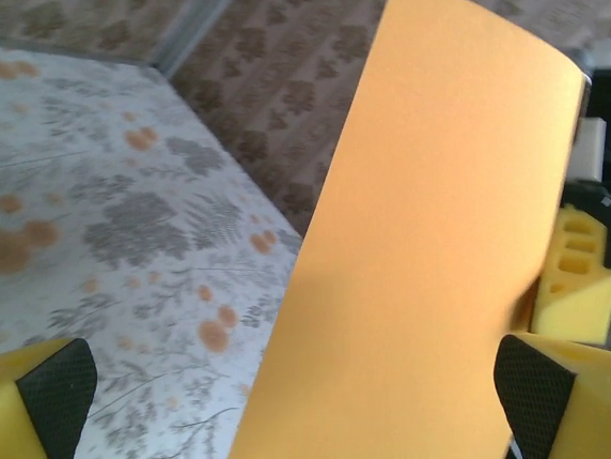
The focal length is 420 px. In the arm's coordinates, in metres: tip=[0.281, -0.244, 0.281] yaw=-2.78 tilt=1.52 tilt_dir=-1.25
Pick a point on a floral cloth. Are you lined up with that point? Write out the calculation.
Floral cloth: pixel (100, 220)
Going straight down, the gripper lands: below the image
Offset right in the image ≈ -0.050 m
Offset up in the image ≈ 0.317 m
Image right, in the arm's axes = (cos(yaw), sin(yaw)) = (cos(-2.78), sin(-2.78)) = (-0.935, -0.354)
Image up, in the arm's axes = (-sin(yaw), cos(yaw)) = (0.354, -0.935)
Move = offset right × image right + offset up × image up = -0.050 × (-0.935, -0.354) + 0.317 × (0.354, -0.935) = (0.159, -0.279) m
New position = tip + move = (0.281, -0.244) + (0.159, -0.279) = (0.440, -0.523) m
Length of the move = √(0.159² + (-0.279)²) = 0.321 m
Lined up (within 0.02 m)? 0.321 ≥ 0.02, so no
